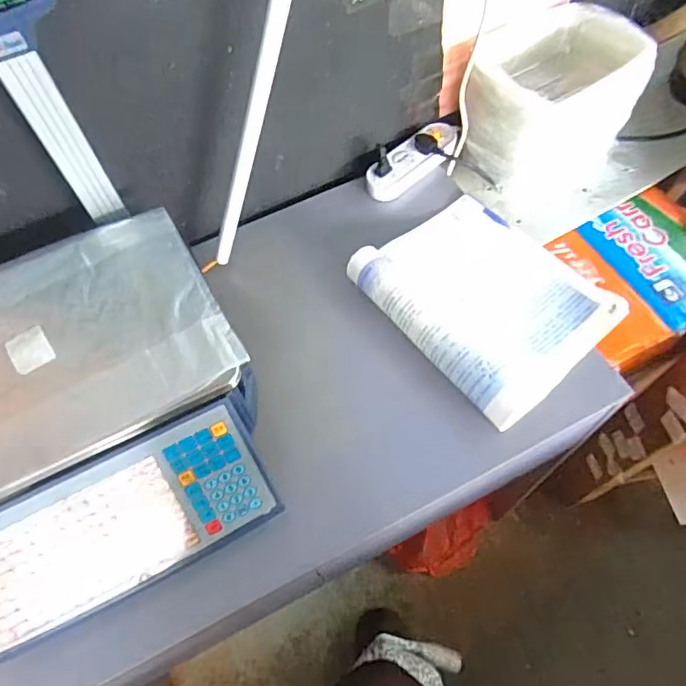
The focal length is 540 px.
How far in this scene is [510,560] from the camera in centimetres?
139.8

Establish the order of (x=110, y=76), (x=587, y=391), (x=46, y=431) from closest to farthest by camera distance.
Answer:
1. (x=46, y=431)
2. (x=110, y=76)
3. (x=587, y=391)

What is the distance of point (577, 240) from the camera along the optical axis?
0.860 metres

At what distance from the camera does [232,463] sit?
1.918 ft

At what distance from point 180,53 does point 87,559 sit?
564mm

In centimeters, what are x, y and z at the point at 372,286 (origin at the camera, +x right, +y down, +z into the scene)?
(4.0, -7.7, 73.8)

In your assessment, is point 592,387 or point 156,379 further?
point 592,387

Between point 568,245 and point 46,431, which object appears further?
point 568,245

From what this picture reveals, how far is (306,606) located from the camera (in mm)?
1347

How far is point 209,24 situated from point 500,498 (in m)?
1.224

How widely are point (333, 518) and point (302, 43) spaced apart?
62.6cm

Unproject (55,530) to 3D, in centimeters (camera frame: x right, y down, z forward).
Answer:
(-28.5, 18.6, 54.1)

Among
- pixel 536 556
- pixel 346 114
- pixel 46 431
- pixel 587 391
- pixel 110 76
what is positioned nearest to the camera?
pixel 46 431

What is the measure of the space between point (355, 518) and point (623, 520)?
942mm

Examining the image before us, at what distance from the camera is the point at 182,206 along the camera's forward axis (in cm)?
78.9

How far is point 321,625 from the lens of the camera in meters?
1.340

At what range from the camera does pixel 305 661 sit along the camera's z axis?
1317mm

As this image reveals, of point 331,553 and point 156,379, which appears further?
point 331,553

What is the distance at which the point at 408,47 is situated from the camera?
774 mm

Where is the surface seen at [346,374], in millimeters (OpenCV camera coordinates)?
(6, 46, 790)

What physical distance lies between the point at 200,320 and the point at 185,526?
22.0 cm

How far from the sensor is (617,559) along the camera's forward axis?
1364 millimetres

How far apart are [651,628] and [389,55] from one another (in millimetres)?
1407
